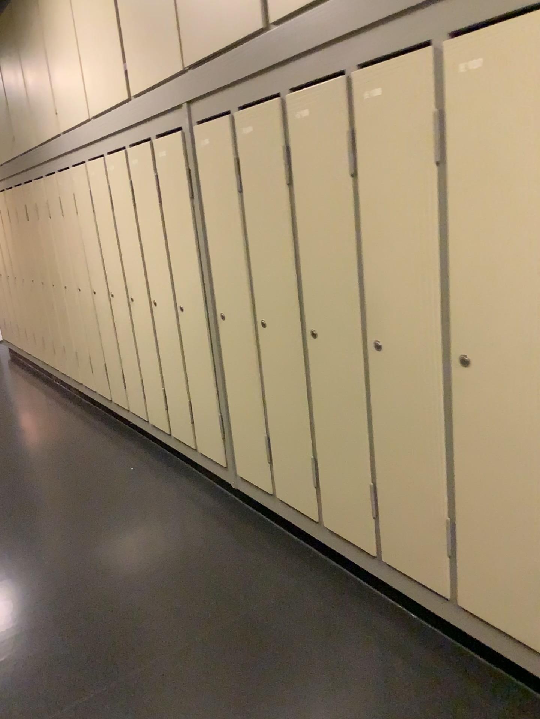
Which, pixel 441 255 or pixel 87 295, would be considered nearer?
pixel 441 255

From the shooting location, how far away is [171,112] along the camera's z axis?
8.69 ft

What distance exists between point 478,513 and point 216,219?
5.04 feet

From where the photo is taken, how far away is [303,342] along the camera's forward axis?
7.15 ft

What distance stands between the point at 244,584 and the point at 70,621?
2.13 ft

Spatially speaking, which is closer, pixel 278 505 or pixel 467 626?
pixel 467 626

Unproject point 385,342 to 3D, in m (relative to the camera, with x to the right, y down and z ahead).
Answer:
(0.36, -0.03, 1.83)

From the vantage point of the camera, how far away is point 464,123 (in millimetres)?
1439

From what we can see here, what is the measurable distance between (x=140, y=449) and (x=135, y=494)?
592mm

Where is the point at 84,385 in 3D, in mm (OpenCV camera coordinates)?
(-1466, 264, 4742)

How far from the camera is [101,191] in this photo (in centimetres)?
354

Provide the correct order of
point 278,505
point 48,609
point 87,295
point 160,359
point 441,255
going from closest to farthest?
1. point 441,255
2. point 48,609
3. point 278,505
4. point 160,359
5. point 87,295

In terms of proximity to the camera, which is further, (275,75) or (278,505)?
(278,505)

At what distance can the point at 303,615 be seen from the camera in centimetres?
209

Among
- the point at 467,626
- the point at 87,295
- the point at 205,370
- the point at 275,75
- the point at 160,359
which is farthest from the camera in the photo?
the point at 87,295

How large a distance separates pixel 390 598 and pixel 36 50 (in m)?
3.77

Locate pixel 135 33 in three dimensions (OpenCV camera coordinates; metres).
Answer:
(-0.61, -1.45, 2.72)

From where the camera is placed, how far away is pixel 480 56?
137 cm

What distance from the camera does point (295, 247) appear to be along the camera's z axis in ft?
6.86

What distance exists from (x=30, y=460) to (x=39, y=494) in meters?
0.51

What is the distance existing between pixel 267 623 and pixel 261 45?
1974mm

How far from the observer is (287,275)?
2170 mm

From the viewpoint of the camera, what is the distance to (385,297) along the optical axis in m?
1.79
